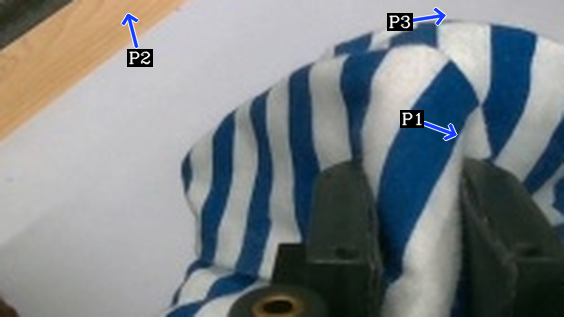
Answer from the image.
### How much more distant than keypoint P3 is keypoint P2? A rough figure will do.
Keypoint P2 is 66 millimetres farther back.

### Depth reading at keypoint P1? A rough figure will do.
That's 94 millimetres.

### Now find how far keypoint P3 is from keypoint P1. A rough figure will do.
I get 365 millimetres.

